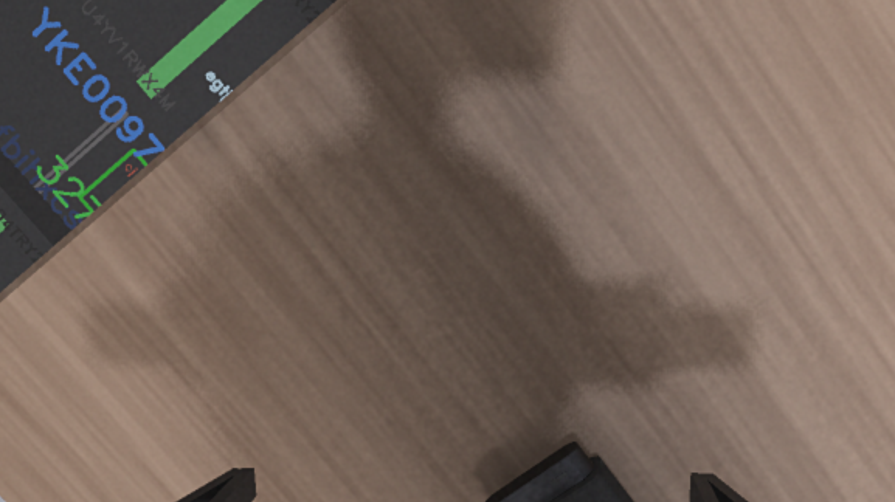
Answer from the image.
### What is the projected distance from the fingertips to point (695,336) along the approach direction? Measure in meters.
roughly 0.062m

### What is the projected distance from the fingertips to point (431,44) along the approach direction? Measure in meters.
roughly 0.062m

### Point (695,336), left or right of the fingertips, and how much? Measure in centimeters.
right 4.3cm

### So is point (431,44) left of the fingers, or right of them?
left

